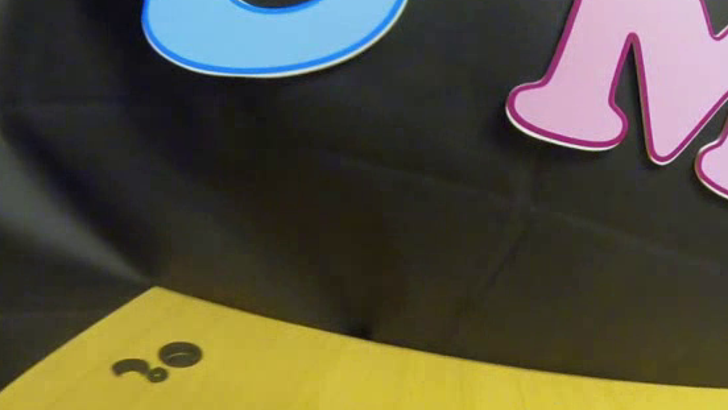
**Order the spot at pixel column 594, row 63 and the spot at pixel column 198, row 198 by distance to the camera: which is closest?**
The spot at pixel column 594, row 63.

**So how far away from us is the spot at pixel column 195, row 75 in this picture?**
40.3 centimeters.

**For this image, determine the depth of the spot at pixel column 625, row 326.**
40.4 centimeters.

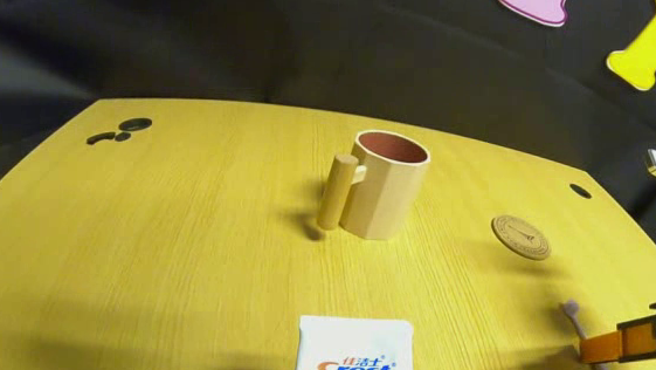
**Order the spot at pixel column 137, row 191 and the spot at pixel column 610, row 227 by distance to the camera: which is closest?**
The spot at pixel column 137, row 191.

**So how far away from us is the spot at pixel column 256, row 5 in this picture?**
51.1 centimeters.

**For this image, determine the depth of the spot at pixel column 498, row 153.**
69.2 centimeters.

